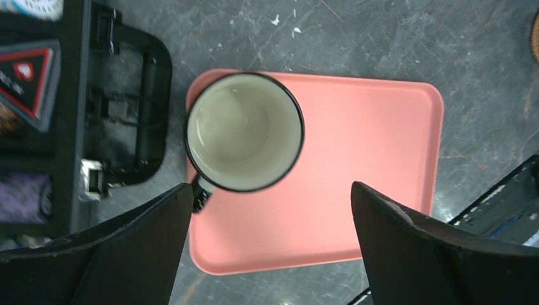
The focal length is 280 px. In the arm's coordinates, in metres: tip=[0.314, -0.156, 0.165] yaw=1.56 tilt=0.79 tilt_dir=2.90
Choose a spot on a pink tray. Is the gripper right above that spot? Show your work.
Pink tray: at (278, 228)
Going straight down, the gripper lands at: (240, 154)
Gap right in the picture ≈ 0.043 m
Gap up in the picture ≈ -0.091 m
Picture right, in the arm's axes = (cos(yaw), sin(yaw)) = (cos(1.56), sin(1.56)) = (0.011, 1.000)
Picture up, in the arm's axes = (-sin(yaw), cos(yaw)) = (-1.000, 0.011)
Move = gap right * picture right + gap up * picture up = 0.043 * (0.011, 1.000) + (-0.091) * (-1.000, 0.011) = (0.091, 0.042) m
Target = tip + move = (0.314, -0.156) + (0.091, 0.042) = (0.405, -0.114) m
Distance to move = sqrt(0.091^2 + 0.042^2) = 0.100 m
Lined up (within 0.02 m)? 0.100 >= 0.02, so no
